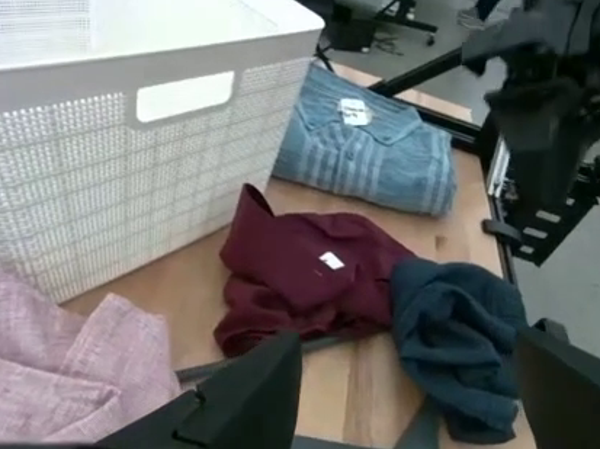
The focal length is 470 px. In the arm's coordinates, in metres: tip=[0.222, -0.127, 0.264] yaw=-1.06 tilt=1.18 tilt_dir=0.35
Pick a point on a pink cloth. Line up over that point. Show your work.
Pink cloth: at (19, 372)
Going straight down, the gripper lands: below the picture
Gap right in the picture ≈ -0.143 m
Gap up in the picture ≈ 0.084 m
Picture right, in the arm's axes = (cos(yaw), sin(yaw)) = (cos(-1.06), sin(-1.06)) = (0.489, -0.872)
Picture up, in the arm's axes = (-sin(yaw), cos(yaw)) = (0.872, 0.489)
Move = gap right × picture right + gap up × picture up = -0.143 × (0.489, -0.872) + 0.084 × (0.872, 0.489) = (0.003, 0.166) m
New position = tip + move = (0.222, -0.127) + (0.003, 0.166) = (0.225, 0.039) m
Distance to move = √(0.003² + 0.166²) = 0.166 m
Already lined up (within 0.02 m)? 0.166 ≥ 0.02, so no
